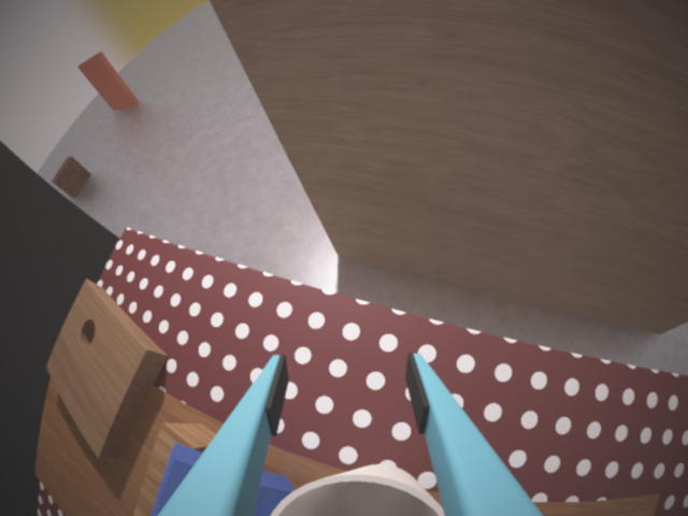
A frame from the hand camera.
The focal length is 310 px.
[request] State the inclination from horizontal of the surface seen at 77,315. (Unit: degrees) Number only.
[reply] 0
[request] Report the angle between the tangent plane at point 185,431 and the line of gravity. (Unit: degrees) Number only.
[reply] 0
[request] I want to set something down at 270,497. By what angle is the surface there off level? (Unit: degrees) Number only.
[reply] 42
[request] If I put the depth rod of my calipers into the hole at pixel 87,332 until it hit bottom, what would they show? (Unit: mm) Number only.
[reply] 15
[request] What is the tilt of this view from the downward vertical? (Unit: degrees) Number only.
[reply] 28
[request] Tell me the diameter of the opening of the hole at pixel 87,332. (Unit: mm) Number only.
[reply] 29
